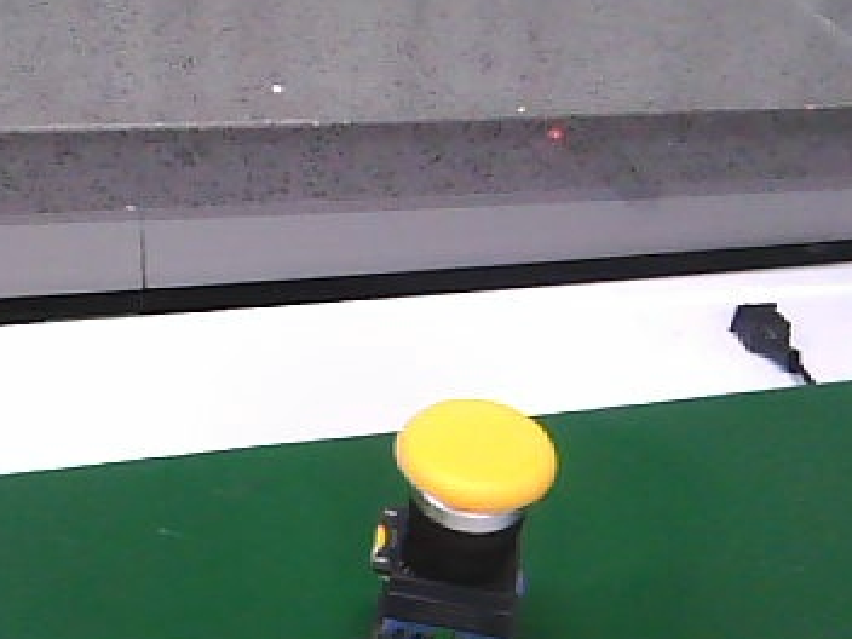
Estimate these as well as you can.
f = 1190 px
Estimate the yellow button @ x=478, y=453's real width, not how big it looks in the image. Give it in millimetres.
39 mm

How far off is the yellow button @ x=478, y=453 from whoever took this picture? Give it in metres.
0.288 m

